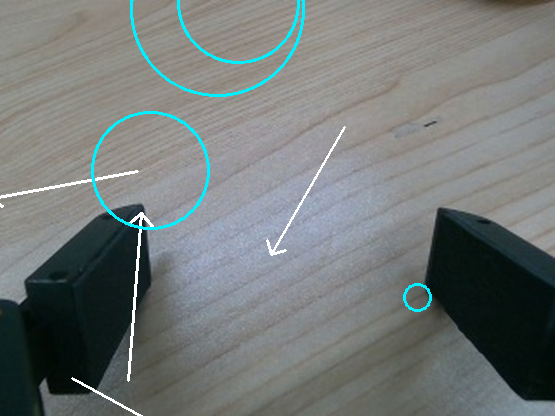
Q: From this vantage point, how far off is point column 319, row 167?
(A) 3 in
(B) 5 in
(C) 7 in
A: (B) 5 in
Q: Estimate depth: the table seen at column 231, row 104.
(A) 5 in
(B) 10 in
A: (A) 5 in
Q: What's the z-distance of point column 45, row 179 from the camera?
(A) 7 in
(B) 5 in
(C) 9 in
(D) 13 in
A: (B) 5 in
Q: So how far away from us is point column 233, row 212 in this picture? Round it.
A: 5 in
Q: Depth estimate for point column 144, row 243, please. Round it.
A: 3 in
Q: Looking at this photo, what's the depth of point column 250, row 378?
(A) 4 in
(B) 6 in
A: (A) 4 in
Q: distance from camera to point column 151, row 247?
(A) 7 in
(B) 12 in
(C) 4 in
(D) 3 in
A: (C) 4 in
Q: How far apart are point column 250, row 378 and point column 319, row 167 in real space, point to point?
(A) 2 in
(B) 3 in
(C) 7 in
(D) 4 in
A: (B) 3 in
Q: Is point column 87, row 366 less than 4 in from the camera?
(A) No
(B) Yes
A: (B) Yes
